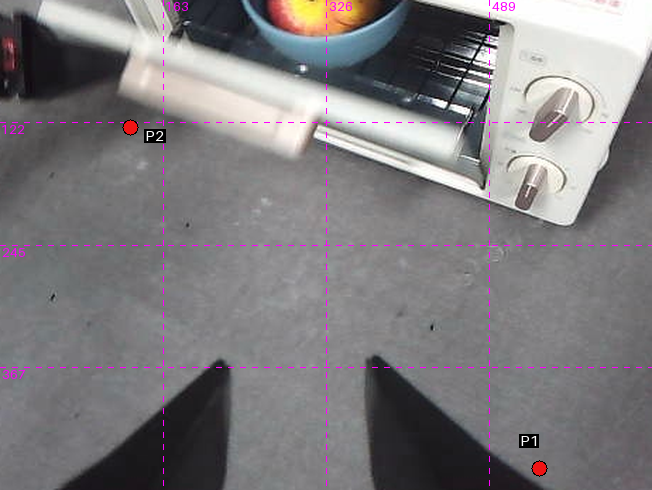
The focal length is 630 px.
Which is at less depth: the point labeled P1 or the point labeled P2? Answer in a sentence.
The point labeled P1 is the nearer one.
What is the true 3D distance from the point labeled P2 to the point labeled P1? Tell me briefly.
approx 43.3 centimeters
